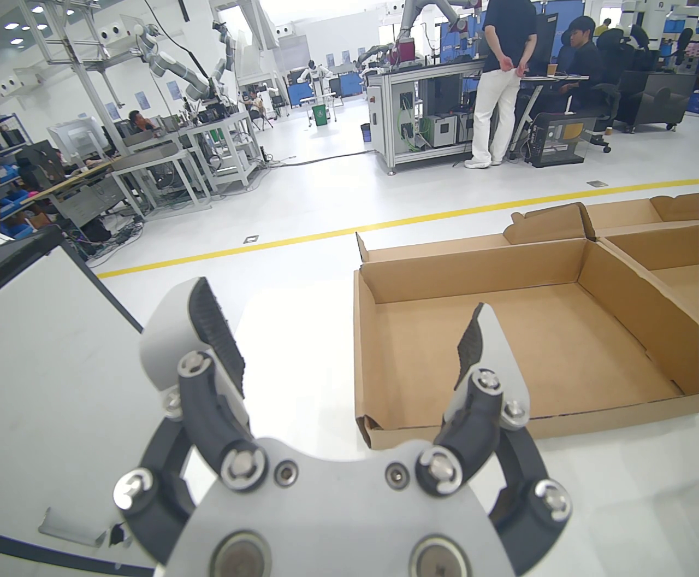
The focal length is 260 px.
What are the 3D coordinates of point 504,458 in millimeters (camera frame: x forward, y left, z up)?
(75, -50, -50)

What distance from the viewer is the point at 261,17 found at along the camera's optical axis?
15.726 ft

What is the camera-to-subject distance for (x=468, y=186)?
2.360m

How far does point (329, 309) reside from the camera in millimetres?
417

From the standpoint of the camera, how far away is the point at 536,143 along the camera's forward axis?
242.8 cm

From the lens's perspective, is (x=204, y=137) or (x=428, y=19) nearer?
(x=204, y=137)

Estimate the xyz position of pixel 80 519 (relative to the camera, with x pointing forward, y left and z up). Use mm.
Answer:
(306, 355, -309)

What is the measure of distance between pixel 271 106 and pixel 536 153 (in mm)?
5563

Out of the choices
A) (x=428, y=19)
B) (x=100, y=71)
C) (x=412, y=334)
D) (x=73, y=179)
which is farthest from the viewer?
(x=428, y=19)

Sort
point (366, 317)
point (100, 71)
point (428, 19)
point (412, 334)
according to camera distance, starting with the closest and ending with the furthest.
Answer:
point (366, 317), point (412, 334), point (100, 71), point (428, 19)

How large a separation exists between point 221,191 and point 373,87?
7.408 ft

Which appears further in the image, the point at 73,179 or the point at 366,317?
the point at 73,179

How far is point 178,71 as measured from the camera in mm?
2489

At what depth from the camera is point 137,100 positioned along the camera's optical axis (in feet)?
12.606

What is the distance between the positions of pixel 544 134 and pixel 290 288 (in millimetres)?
3114

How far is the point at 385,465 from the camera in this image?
0.060 m

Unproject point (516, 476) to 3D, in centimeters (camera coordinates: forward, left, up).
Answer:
(6.9, -4.9, -5.2)

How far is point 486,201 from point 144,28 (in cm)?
372.0

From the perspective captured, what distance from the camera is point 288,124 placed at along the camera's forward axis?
5.594 metres

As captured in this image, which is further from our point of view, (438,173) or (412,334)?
(438,173)

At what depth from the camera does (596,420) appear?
201 mm

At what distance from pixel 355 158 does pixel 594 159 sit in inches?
104.31

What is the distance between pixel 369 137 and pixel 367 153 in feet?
1.510
